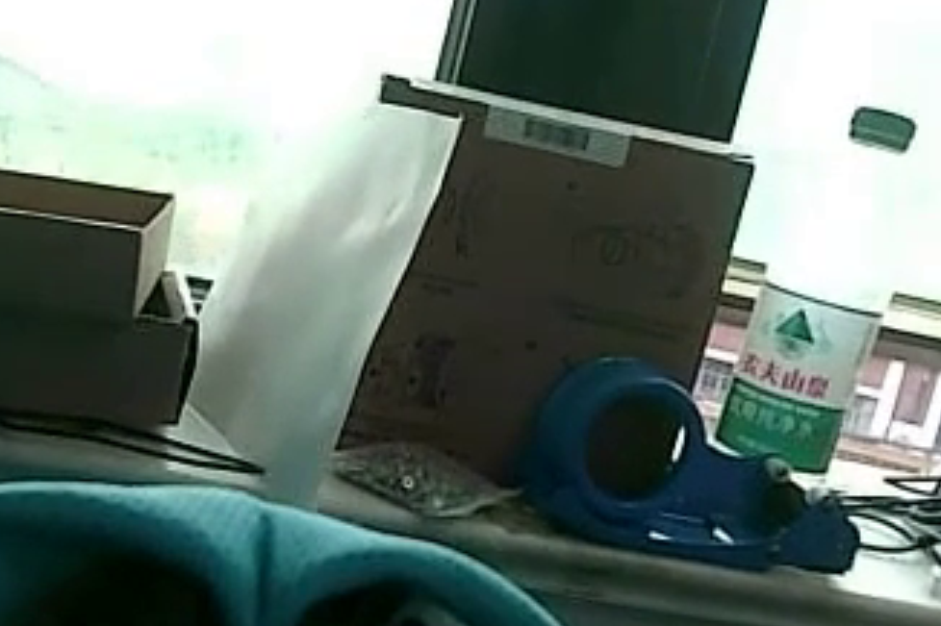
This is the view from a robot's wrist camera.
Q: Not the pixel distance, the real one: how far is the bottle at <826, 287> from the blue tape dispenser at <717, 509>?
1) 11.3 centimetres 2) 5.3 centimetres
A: 1
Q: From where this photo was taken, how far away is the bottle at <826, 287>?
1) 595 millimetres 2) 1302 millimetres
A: 1
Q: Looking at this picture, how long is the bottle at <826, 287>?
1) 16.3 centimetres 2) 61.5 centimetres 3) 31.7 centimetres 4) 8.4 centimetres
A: 1
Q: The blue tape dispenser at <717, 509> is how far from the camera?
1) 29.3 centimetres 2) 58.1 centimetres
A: 2
